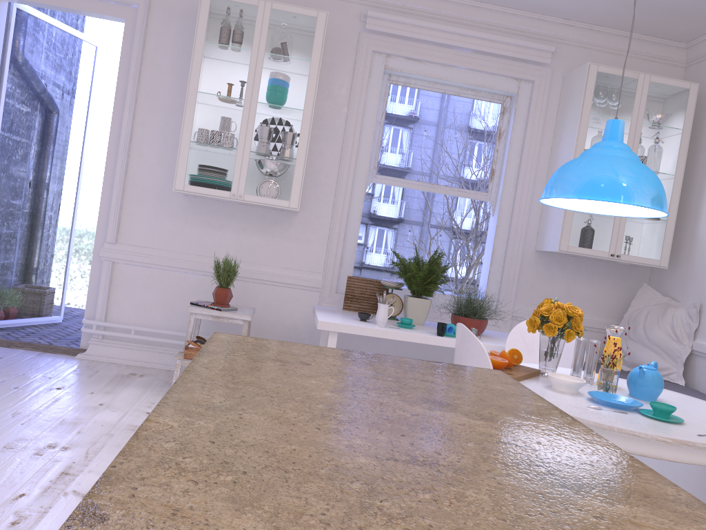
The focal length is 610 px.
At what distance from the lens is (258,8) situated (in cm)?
393

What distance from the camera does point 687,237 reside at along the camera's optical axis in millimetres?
4347

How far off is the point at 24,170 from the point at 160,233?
1.32m

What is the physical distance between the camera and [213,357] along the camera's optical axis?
3.55 feet

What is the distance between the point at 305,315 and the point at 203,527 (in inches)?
157

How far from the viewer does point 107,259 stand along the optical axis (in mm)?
4289

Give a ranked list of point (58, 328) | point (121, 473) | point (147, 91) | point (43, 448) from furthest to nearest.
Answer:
point (58, 328)
point (147, 91)
point (43, 448)
point (121, 473)

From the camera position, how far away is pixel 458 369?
133 centimetres

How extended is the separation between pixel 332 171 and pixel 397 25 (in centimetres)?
112

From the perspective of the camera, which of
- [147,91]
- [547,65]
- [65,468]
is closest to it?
[65,468]

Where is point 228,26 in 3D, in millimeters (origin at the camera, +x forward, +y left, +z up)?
(3919, 798, 1527)

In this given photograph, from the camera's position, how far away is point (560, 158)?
4.41 m

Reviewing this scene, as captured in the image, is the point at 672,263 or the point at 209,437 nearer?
the point at 209,437

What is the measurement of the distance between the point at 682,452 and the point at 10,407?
9.84 feet

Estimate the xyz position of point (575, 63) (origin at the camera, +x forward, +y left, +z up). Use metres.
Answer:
(4.57, -1.66, 1.50)

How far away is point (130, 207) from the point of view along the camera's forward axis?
14.1 feet

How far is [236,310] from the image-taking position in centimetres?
397

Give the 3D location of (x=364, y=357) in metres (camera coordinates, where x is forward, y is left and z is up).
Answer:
(1.30, -0.02, -0.20)

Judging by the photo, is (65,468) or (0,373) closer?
(65,468)

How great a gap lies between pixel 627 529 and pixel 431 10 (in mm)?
4381

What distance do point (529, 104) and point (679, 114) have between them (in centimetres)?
102

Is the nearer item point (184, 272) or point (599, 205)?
point (599, 205)

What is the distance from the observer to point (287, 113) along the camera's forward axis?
3.99m
